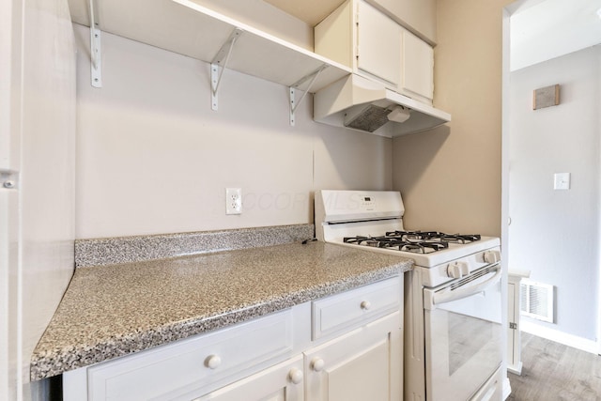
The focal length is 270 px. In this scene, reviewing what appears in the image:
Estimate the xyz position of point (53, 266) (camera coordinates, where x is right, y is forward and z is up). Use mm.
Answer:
(-485, 528, -129)

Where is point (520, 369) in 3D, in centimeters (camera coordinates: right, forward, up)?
(140, 171, -108)

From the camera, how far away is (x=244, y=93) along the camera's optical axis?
1.26 m

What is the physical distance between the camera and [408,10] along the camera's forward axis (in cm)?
149

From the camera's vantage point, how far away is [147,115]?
3.36ft

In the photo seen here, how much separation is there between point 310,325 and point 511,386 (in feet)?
5.49

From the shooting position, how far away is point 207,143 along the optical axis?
1.15m

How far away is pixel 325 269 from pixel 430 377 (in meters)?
0.57

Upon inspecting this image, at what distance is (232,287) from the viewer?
69 centimetres

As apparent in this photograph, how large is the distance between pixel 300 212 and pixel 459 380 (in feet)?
3.28

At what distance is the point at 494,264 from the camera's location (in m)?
1.29

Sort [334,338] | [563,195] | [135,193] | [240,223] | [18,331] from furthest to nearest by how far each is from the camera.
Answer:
[563,195]
[240,223]
[135,193]
[334,338]
[18,331]

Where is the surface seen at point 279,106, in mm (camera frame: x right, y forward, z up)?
(-108, 1377, 481)

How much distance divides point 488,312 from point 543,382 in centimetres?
87

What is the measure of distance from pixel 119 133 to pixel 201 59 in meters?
0.45

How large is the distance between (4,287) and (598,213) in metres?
2.95

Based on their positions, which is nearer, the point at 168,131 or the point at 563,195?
the point at 168,131

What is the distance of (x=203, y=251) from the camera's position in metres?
1.11

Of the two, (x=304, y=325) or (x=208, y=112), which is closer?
(x=304, y=325)

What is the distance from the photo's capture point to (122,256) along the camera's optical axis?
94 cm

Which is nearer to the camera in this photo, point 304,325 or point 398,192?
point 304,325

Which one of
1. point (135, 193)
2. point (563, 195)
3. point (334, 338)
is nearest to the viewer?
point (334, 338)

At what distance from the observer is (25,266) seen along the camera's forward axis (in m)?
0.35
